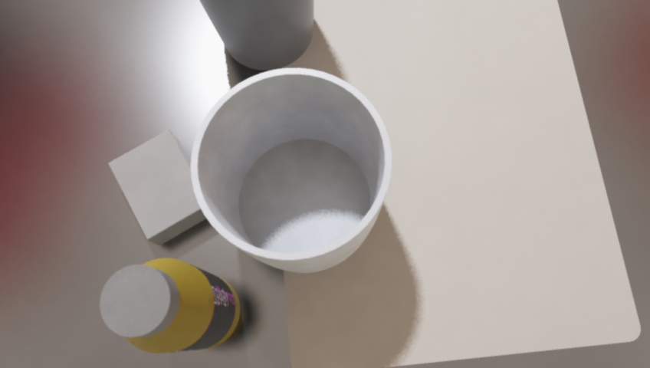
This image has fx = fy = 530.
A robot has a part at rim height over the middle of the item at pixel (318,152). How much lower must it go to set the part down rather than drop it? 8.7 cm
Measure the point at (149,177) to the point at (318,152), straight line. 10.9 cm
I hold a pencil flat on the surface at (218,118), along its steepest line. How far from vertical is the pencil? 0 degrees
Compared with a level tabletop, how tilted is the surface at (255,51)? 86 degrees
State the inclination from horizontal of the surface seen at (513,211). 0 degrees
